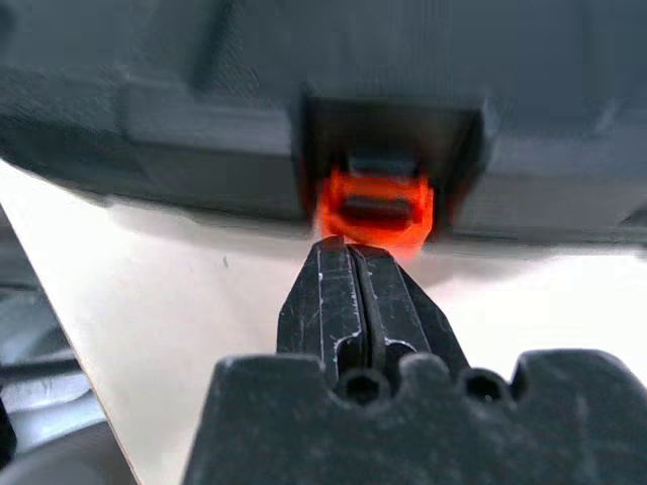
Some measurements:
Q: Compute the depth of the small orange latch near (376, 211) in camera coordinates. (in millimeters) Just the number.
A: 95
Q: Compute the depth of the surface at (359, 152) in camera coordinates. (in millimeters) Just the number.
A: 89
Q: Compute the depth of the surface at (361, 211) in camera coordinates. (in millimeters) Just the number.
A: 94
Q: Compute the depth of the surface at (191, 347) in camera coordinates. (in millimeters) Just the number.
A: 127
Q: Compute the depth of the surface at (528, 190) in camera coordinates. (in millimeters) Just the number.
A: 79
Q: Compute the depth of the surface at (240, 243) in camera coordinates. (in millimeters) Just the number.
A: 136
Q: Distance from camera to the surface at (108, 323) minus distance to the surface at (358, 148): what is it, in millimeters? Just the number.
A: 43
